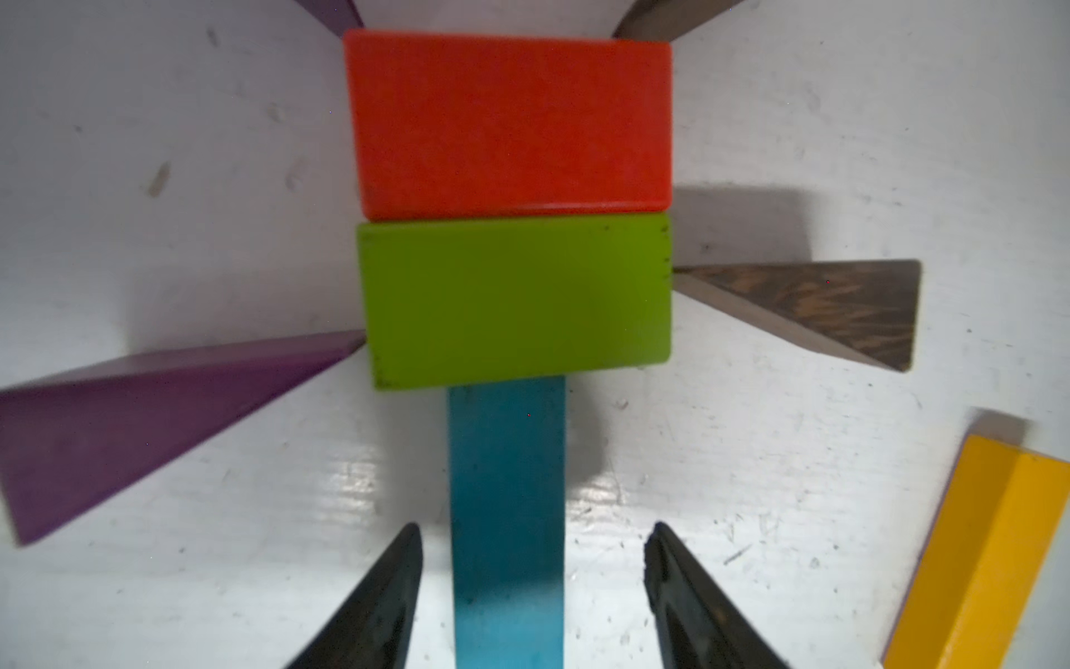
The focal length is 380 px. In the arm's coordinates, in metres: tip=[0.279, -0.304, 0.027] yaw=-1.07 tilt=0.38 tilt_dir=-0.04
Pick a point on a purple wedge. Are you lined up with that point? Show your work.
Purple wedge: at (145, 417)
Where the gripper would land: (532, 537)
Error right in the image ≈ -0.071 m
Error up in the image ≈ 0.040 m
Image right, in the arm's axes = (cos(yaw), sin(yaw)) = (cos(-1.07), sin(-1.07)) = (0.480, -0.877)
Image up, in the arm's axes = (-sin(yaw), cos(yaw)) = (0.877, 0.480)
Move = error right × image right + error up × image up = -0.071 × (0.480, -0.877) + 0.040 × (0.877, 0.480) = (0.001, 0.081) m
Goal = tip + move = (0.279, -0.304) + (0.001, 0.081) = (0.280, -0.223) m
Length of the move = √(0.001² + 0.081²) = 0.081 m
Lined up (within 0.02 m)? 0.081 ≥ 0.02, so no
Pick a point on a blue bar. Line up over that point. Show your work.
Blue bar: at (506, 510)
Where the gripper would land: (532, 537)
Error right in the image ≈ -0.006 m
Error up in the image ≈ 0.007 m
Image right, in the arm's axes = (cos(yaw), sin(yaw)) = (cos(-1.07), sin(-1.07)) = (0.480, -0.877)
Image up, in the arm's axes = (-sin(yaw), cos(yaw)) = (0.877, 0.480)
Move = error right × image right + error up × image up = -0.006 × (0.480, -0.877) + 0.007 × (0.877, 0.480) = (0.003, 0.009) m
Goal = tip + move = (0.279, -0.304) + (0.003, 0.009) = (0.282, -0.295) m
Length of the move = √(0.003² + 0.009²) = 0.009 m
Already lined up (within 0.02 m)? 0.009 < 0.02, so yes
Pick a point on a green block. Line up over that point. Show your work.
Green block: at (515, 300)
Where the gripper would land: (532, 537)
Error right in the image ≈ -0.006 m
Error up in the image ≈ 0.058 m
Image right, in the arm's axes = (cos(yaw), sin(yaw)) = (cos(-1.07), sin(-1.07)) = (0.480, -0.877)
Image up, in the arm's axes = (-sin(yaw), cos(yaw)) = (0.877, 0.480)
Move = error right × image right + error up × image up = -0.006 × (0.480, -0.877) + 0.058 × (0.877, 0.480) = (0.048, 0.033) m
Goal = tip + move = (0.279, -0.304) + (0.048, 0.033) = (0.327, -0.271) m
Length of the move = √(0.048² + 0.033²) = 0.058 m
Already lined up (within 0.02 m)? 0.058 ≥ 0.02, so no
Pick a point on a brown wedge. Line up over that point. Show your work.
Brown wedge: at (822, 308)
Where the gripper would land: (532, 537)
Error right in the image ≈ 0.064 m
Error up in the image ≈ 0.055 m
Image right, in the arm's axes = (cos(yaw), sin(yaw)) = (cos(-1.07), sin(-1.07)) = (0.480, -0.877)
Image up, in the arm's axes = (-sin(yaw), cos(yaw)) = (0.877, 0.480)
Move = error right × image right + error up × image up = 0.064 × (0.480, -0.877) + 0.055 × (0.877, 0.480) = (0.079, -0.030) m
Goal = tip + move = (0.279, -0.304) + (0.079, -0.030) = (0.358, -0.334) m
Length of the move = √(0.079² + (-0.030)²) = 0.085 m
Already lined up (within 0.02 m)? 0.085 ≥ 0.02, so no
